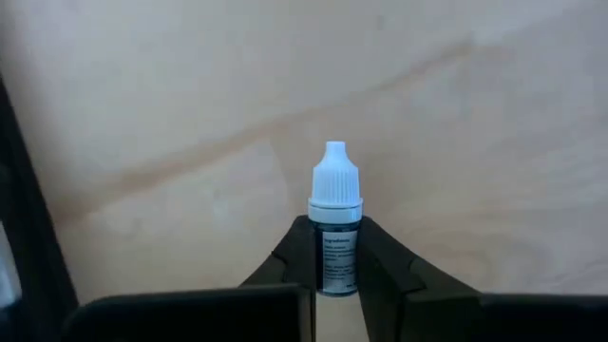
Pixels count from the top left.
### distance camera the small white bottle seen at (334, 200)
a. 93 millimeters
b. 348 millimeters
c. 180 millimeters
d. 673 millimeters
a.

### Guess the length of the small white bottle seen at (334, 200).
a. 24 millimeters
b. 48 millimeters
b.

